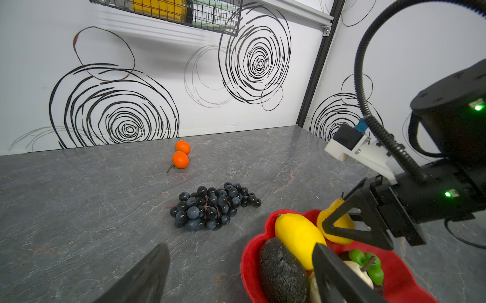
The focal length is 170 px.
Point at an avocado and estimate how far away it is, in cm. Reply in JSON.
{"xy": [282, 272], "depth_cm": 20.5}
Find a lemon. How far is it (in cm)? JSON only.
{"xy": [299, 235], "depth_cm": 24.1}
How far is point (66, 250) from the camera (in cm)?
24.5
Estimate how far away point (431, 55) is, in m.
0.500
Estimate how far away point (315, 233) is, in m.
0.248
